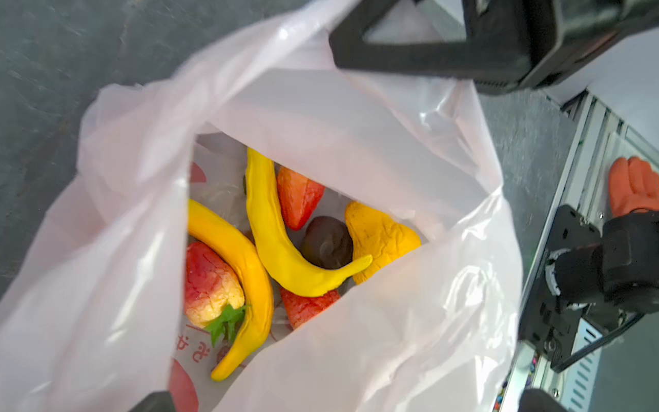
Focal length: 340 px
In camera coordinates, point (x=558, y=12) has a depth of 10.4 cm.
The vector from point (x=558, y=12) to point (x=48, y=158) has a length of 38.6 cm.
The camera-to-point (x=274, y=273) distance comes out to 30.7 cm.
